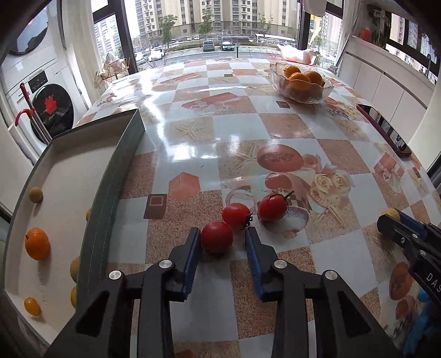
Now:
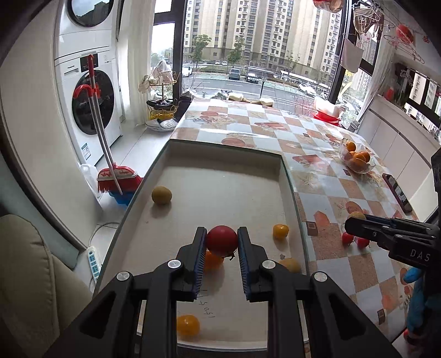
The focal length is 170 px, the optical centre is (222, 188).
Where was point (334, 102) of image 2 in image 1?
[304, 49]
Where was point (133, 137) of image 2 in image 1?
hidden
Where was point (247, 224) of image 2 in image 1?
[78, 210]
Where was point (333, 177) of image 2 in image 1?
[247, 114]
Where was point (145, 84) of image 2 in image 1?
[97, 80]
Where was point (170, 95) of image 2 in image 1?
hidden
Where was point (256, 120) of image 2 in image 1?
[165, 79]
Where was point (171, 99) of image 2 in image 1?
hidden
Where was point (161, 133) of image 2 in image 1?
hidden
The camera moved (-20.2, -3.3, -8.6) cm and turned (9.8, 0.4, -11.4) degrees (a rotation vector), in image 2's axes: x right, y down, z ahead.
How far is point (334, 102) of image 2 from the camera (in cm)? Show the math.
In image 1: (304, 49)
Lens distortion: too large to triangulate
Estimated depth ≈ 148.0 cm
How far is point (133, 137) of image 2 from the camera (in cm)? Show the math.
In image 1: hidden, so can't triangulate
Estimated depth ≈ 137.7 cm
